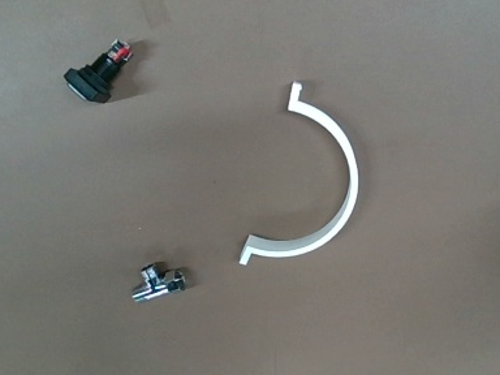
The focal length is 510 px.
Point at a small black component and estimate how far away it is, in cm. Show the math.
Pixel: (90, 82)
Edge pixels: (76, 92), (129, 59)
Span in the image = √((129 − 76)² + (92 − 59)²) = 62 px
True span ≈ 6.0 cm
Distance = focal length × true span / span in the image = 510 × 6.0 / 62 = 49.4 cm
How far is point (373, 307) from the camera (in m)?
0.561
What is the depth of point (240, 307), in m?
0.574
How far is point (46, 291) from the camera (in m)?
0.586
